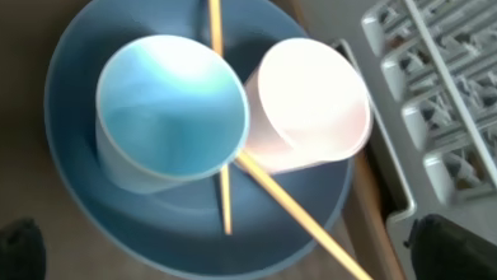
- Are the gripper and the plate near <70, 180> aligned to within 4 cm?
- Nope.
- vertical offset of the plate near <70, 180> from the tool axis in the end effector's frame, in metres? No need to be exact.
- 0.06 m down.
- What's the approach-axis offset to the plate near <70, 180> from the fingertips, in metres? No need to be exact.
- 0.10 m.
